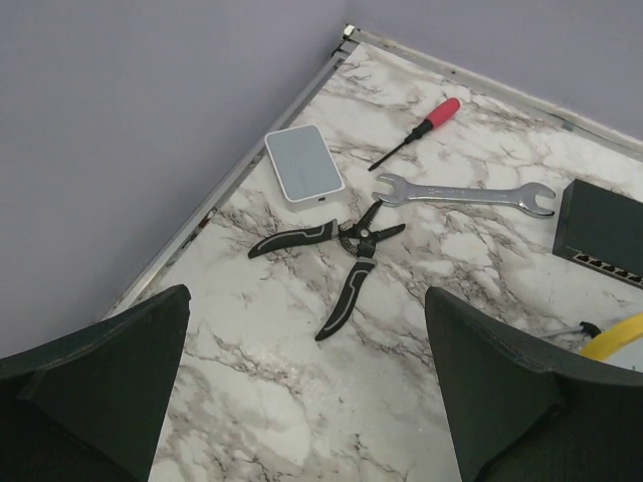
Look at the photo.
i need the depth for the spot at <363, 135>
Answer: 20.2 inches
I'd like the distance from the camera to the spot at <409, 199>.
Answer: 18.4 inches
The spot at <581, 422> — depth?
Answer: 2.3 inches
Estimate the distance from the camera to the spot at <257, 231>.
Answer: 17.3 inches
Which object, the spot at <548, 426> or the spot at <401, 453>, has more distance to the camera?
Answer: the spot at <401, 453>
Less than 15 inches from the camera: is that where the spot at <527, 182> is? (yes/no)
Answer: no
